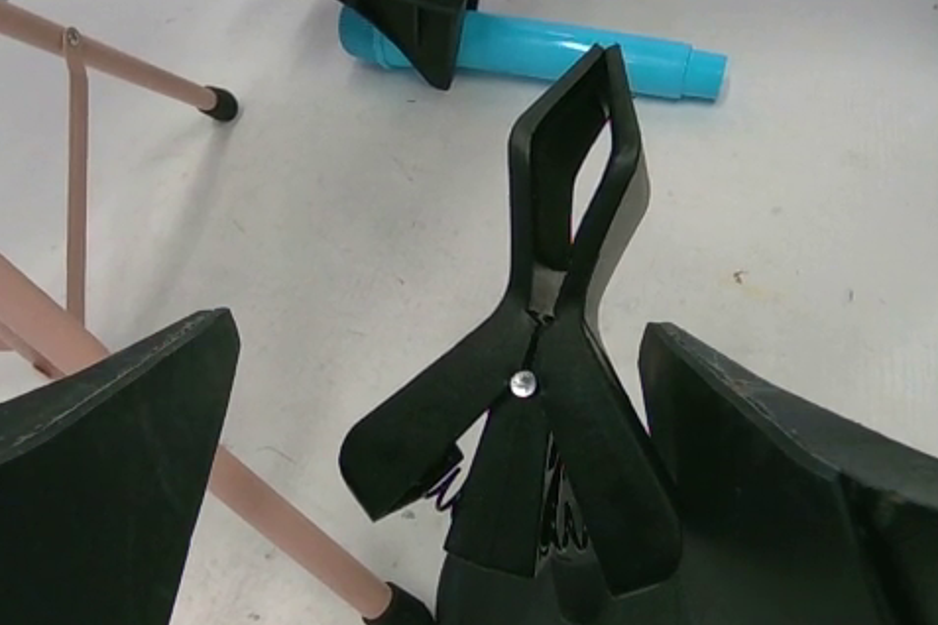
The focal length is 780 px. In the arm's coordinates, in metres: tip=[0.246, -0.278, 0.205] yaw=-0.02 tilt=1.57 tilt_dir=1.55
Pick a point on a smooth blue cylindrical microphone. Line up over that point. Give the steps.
Smooth blue cylindrical microphone: at (496, 42)
Spot straight below the gripper: (524, 594)
Offset right in the image ~ -0.003 m
Offset up in the image ~ 0.298 m
Image right, in the arm's axes = (cos(yaw), sin(yaw)) = (cos(-0.02), sin(-0.02)) = (1.000, -0.020)
Image up, in the arm's axes = (-sin(yaw), cos(yaw)) = (0.020, 1.000)
Move = offset right * image right + offset up * image up = -0.003 * (1.000, -0.020) + 0.298 * (0.020, 1.000) = (0.003, 0.298) m
Target = tip + move = (0.246, -0.278) + (0.003, 0.298) = (0.249, 0.020) m
Distance to move = sqrt(0.003**2 + 0.298**2) = 0.298 m
Lined up before the move (within 0.02 m)? 0.298 >= 0.02, so no
